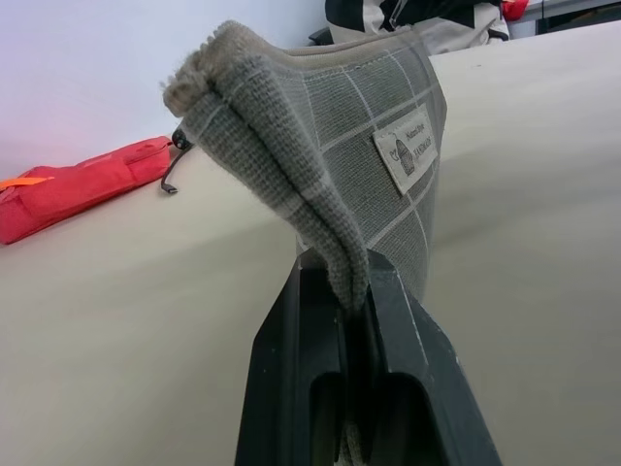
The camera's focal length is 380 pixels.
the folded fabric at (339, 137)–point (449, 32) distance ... 91.4cm
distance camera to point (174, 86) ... 6.1cm
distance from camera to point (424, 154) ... 15.2cm
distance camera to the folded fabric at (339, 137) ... 10.9cm
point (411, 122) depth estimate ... 14.9cm
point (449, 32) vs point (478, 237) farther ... point (449, 32)
